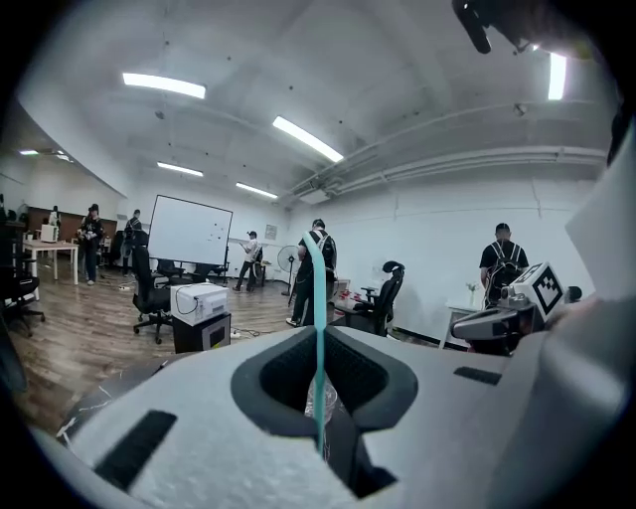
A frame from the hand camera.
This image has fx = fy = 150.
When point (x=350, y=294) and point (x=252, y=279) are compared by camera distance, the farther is point (x=252, y=279).
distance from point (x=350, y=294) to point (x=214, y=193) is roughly 16.5 feet
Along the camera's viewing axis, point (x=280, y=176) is 13.7 feet out.
